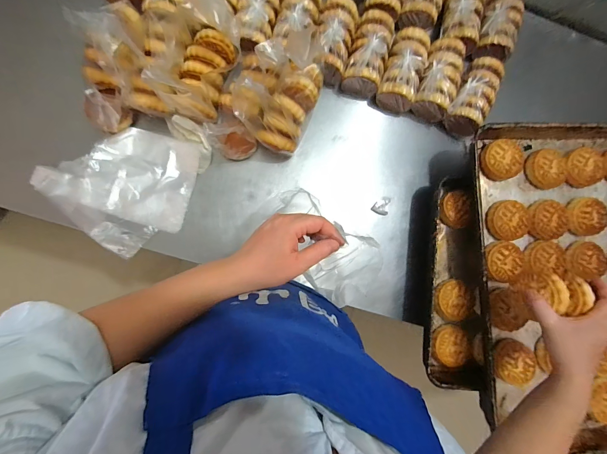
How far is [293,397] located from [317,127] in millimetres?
550

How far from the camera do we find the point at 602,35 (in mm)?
681

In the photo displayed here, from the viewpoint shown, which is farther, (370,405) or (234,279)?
(234,279)

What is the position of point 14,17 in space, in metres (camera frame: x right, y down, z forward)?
(-0.652, -0.474, 0.706)

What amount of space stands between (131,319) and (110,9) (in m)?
0.573

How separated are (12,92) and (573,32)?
1.343m

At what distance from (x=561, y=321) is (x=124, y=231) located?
72.5 centimetres

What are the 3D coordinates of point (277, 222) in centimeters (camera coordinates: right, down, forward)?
(-2.8, -0.5, 34.1)

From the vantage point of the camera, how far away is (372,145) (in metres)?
0.657

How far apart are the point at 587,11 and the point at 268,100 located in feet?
2.536

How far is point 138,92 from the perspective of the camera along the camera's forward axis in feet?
1.738

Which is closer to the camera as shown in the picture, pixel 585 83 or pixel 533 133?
pixel 533 133

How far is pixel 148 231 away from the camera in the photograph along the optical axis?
1.954 ft

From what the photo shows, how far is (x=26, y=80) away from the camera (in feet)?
2.502

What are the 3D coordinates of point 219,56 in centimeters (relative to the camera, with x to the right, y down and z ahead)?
(-15.8, -32.2, 57.9)

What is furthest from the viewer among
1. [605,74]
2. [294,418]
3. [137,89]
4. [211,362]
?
[605,74]

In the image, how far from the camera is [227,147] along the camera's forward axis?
0.556 m

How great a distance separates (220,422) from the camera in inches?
7.20

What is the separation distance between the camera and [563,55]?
0.739 m

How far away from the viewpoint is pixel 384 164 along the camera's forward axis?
2.166 ft

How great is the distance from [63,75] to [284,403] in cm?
100.2

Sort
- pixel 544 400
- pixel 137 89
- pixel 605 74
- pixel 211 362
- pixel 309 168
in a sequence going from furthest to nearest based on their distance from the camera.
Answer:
pixel 605 74 → pixel 309 168 → pixel 137 89 → pixel 544 400 → pixel 211 362

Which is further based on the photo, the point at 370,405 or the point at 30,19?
the point at 30,19
